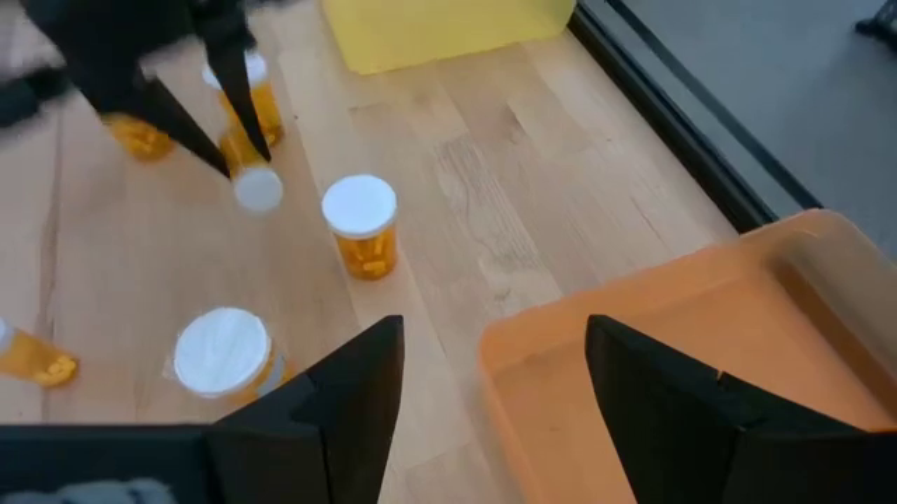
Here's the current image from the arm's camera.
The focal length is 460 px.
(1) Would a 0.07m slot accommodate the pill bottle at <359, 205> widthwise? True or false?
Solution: true
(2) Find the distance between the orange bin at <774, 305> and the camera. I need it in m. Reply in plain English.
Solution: The orange bin at <774, 305> sits about 0.319m away.
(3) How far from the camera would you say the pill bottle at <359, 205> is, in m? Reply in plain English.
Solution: Approximately 0.273m.
